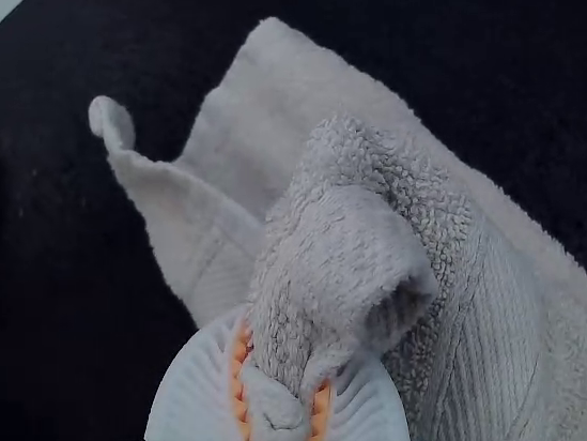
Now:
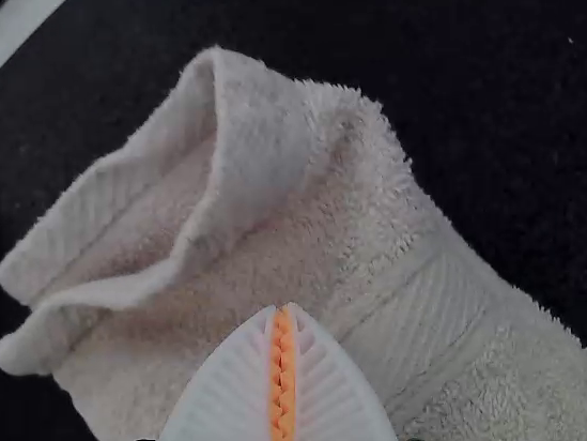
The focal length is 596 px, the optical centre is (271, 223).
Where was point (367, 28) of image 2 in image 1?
out of view
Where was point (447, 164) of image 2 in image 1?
[415, 83]
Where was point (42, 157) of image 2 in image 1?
[46, 98]
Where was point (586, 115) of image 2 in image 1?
[529, 48]
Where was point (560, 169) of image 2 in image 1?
[508, 86]
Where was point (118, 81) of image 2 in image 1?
[120, 32]
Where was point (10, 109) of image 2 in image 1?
[9, 62]
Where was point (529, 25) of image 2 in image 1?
out of view
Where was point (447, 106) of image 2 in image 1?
[414, 42]
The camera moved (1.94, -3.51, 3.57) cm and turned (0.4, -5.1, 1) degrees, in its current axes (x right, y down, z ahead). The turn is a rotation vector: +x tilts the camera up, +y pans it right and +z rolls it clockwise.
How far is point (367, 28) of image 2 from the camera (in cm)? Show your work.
Same point in image 1: out of view, so can't triangulate
Estimated depth: about 22.1 cm
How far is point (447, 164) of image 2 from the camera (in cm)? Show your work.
Same point in image 1: (415, 83)
Lens distortion: too large to triangulate
Estimated depth: about 17.7 cm
